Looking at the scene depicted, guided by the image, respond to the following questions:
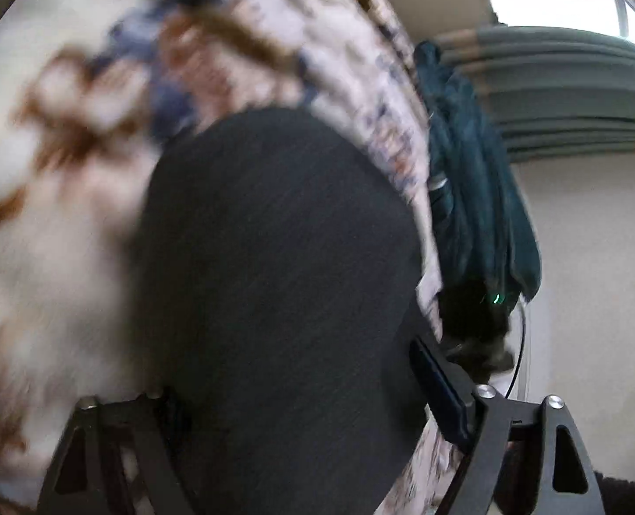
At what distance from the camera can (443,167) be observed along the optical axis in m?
0.52

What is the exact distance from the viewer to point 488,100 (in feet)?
3.14

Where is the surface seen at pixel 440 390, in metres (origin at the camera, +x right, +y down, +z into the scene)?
(0.043, 0.046, 0.078)

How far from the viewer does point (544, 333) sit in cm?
83.5

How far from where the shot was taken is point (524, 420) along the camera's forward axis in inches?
2.06

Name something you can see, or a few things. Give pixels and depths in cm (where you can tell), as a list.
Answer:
- dark teal garment (471, 194): 53.4 cm
- black ribbed knit garment (274, 294)
- floral fleece blanket (55, 176)

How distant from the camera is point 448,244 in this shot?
52.5 centimetres

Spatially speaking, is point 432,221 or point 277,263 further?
point 432,221

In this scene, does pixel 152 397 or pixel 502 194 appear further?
pixel 502 194

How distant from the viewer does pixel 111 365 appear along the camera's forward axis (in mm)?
74

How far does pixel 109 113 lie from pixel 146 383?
112 millimetres

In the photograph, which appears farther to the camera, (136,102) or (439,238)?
(439,238)

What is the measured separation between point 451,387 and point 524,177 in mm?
1599

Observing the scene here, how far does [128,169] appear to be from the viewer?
8.6cm

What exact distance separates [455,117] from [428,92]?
10.3cm

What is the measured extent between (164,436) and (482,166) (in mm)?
743

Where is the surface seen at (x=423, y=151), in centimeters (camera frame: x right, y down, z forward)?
(22.2, -22.3, 50.4)

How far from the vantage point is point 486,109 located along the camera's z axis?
100.3cm
